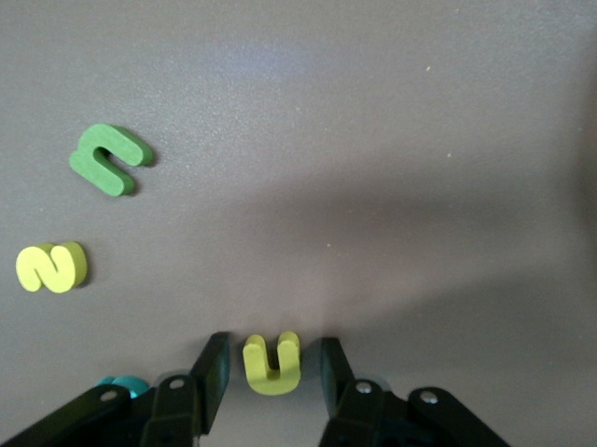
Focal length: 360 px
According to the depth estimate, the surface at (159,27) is 5.4 inches from the camera.
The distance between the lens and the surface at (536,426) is 6.1 inches.
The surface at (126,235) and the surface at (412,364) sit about 5.2 inches from each other.
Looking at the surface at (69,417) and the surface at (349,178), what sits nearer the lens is the surface at (69,417).
